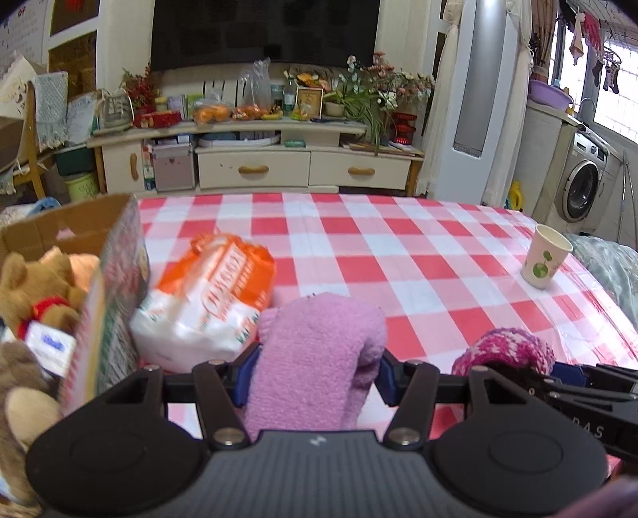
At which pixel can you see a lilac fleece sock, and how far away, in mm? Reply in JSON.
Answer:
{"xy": [319, 347], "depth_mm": 108}

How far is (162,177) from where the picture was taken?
1236mm

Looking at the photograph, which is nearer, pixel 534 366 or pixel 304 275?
pixel 534 366

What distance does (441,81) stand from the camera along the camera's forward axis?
3.873 feet

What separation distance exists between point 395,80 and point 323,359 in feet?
5.53

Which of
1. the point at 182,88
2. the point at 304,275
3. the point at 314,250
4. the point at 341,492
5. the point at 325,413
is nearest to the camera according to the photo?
the point at 341,492

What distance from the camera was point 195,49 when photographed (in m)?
1.09

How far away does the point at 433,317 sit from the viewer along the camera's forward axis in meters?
0.30

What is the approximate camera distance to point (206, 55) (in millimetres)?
1126

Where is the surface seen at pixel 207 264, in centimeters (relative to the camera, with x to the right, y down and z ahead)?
(-8.8, -1.1, 22.5)

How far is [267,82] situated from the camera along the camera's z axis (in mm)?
1171

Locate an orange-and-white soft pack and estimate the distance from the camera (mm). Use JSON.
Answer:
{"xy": [207, 295], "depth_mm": 204}

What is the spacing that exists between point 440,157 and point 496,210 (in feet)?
3.01

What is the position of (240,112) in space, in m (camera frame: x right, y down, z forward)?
(-0.353, -0.758, 1.179)

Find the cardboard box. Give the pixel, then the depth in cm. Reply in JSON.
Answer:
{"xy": [116, 279], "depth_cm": 18.0}

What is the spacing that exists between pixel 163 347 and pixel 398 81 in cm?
167.4

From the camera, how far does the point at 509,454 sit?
4.9cm

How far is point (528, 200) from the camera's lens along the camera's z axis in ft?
5.22

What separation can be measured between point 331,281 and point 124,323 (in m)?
0.22

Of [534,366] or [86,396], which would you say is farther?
[534,366]
